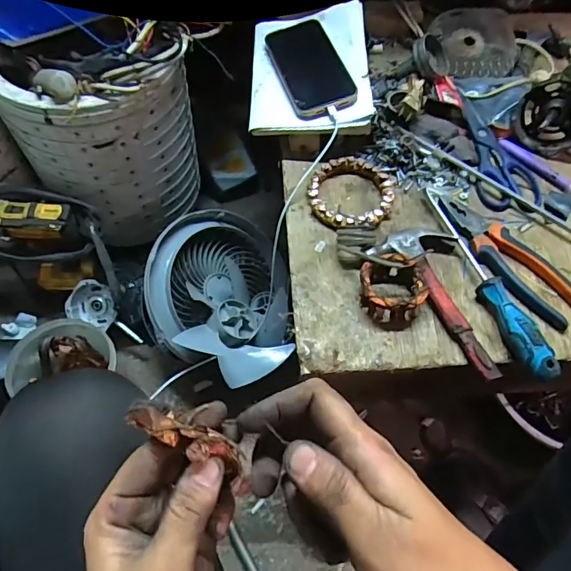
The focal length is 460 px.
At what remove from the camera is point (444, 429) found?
75.5 centimetres

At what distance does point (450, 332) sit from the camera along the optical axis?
46.5 centimetres

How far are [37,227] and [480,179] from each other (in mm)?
628

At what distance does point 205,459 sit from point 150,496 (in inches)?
1.59

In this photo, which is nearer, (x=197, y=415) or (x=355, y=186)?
(x=197, y=415)

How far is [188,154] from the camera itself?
80.3 cm

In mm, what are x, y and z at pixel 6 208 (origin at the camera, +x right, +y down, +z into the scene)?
(-417, -115, 690)

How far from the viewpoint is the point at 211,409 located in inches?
9.01

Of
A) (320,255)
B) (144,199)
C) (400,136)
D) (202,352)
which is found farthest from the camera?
(144,199)

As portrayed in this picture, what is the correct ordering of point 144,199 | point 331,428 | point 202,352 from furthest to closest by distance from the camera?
point 144,199 → point 202,352 → point 331,428

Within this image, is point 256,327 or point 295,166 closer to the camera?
point 295,166

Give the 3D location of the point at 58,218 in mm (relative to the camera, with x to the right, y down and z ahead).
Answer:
(-340, -100, 691)

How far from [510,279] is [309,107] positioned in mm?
309

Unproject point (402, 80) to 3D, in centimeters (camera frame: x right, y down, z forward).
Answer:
(16.5, -28.9, 65.2)

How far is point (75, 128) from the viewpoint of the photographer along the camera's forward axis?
0.616 meters

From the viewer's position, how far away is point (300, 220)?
543 millimetres

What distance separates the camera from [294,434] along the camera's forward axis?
0.226 meters

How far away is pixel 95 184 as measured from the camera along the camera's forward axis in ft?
2.371

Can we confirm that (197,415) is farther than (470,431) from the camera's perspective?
No

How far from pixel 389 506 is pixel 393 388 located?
568 millimetres

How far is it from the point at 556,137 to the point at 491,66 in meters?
0.151

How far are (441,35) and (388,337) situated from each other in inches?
19.40

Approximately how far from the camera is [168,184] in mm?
791
